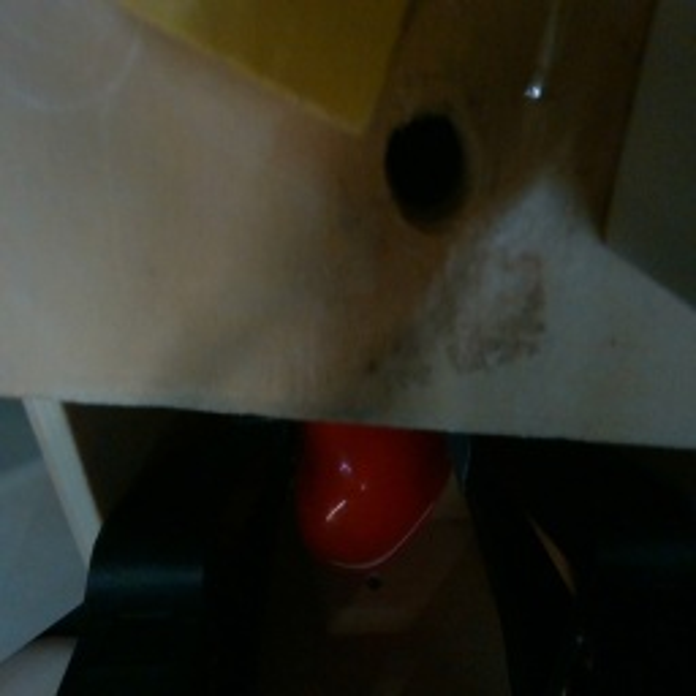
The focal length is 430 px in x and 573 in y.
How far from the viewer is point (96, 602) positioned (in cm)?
7.0

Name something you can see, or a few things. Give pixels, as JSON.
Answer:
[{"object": "pale wooden board", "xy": [327, 246]}, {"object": "red apple", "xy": [368, 496]}]

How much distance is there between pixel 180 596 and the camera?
0.231 feet

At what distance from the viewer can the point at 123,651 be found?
0.067 metres

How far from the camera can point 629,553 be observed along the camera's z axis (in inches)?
2.76
